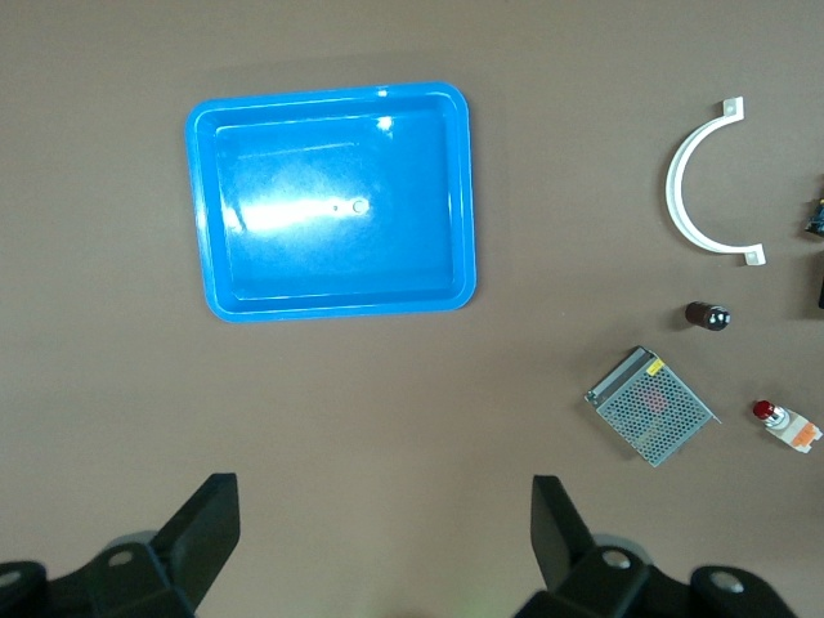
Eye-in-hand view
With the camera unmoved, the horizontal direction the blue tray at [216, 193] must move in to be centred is right.
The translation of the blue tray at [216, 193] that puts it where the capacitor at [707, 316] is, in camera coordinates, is 58.9 cm right, 15.2 cm down and 3.5 cm back.
